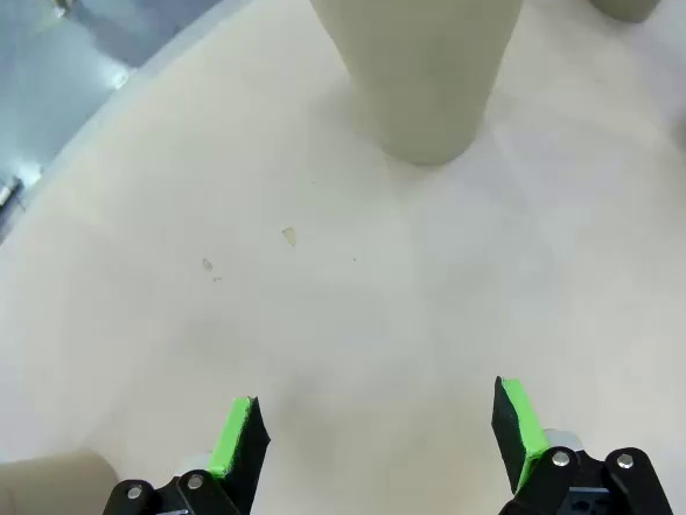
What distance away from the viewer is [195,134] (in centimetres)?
28.6

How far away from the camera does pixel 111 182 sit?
0.296m

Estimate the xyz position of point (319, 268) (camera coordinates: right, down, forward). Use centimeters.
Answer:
(-1.4, 0.6, 25.3)

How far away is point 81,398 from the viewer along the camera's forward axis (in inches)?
10.77

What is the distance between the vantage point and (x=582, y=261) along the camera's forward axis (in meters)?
0.224

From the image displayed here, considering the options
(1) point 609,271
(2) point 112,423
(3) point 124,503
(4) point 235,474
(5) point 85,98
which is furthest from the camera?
(5) point 85,98

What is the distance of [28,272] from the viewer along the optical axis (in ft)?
0.993

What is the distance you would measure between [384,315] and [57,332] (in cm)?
26.1

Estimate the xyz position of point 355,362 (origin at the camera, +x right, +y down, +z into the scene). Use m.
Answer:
(0.007, 0.061, 0.241)

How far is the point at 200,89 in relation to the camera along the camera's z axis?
29.3cm

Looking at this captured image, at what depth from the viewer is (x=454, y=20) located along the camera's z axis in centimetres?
10.8

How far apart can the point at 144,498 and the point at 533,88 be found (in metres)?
0.293

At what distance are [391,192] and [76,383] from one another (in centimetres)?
27.6

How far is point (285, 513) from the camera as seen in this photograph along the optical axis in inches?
9.16

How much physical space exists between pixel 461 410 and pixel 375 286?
88 mm

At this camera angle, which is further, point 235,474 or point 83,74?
point 83,74

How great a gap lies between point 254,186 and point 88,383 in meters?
0.198

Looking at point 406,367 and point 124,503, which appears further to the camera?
point 406,367

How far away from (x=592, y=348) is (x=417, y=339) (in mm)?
106

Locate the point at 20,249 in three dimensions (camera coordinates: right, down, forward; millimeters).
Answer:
(-296, -10, 309)

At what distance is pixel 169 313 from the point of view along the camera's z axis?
0.268m

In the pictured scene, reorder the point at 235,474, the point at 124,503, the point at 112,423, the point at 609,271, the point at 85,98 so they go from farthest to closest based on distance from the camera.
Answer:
the point at 85,98, the point at 112,423, the point at 609,271, the point at 235,474, the point at 124,503
